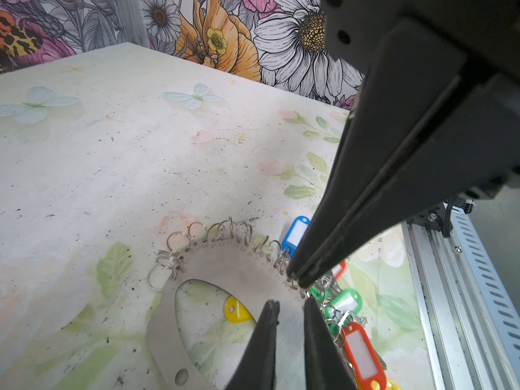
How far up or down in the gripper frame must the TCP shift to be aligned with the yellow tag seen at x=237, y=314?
9.9 cm down
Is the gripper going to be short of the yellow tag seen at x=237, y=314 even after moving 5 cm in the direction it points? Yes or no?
Yes
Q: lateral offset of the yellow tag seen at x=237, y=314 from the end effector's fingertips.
4.7 cm to the left
